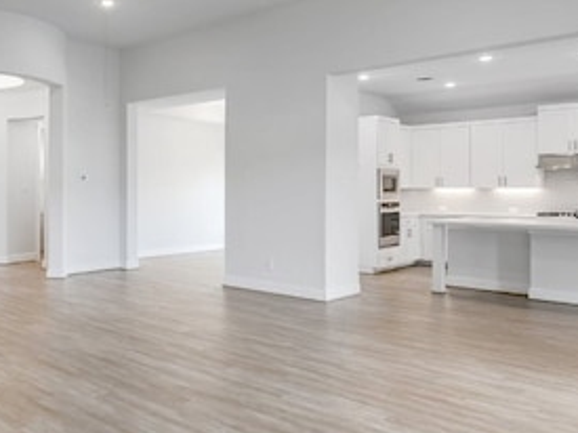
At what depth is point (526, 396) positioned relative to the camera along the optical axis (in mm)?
3830

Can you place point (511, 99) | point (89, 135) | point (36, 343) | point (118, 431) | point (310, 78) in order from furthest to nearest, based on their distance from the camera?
point (511, 99), point (89, 135), point (310, 78), point (36, 343), point (118, 431)

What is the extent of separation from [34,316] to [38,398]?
2.29 metres

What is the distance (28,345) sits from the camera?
420 centimetres

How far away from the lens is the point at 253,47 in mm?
7039

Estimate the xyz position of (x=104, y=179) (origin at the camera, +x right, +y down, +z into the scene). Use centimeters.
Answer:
(-294, -58, 826)

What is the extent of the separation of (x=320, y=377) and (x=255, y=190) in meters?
3.53

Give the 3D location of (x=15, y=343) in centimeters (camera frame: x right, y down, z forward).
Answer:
(-228, 106, 423)

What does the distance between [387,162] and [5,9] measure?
253 inches

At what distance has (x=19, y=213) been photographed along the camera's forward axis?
8.92m

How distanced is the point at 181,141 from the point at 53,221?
4.50m

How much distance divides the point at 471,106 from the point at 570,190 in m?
2.06

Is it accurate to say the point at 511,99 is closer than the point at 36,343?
No

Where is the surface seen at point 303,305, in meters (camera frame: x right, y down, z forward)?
(0.09, 0.99, 6.31)

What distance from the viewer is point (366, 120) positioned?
31.0ft

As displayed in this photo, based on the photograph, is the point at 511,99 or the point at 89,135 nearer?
the point at 89,135

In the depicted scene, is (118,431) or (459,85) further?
(459,85)

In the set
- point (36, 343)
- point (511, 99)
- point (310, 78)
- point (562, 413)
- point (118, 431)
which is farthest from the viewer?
point (511, 99)

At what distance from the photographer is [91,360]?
396cm

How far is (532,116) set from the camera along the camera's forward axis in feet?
32.0

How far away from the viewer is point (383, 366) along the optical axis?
168 inches

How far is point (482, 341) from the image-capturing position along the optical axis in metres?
5.16

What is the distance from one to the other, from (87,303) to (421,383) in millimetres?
3689
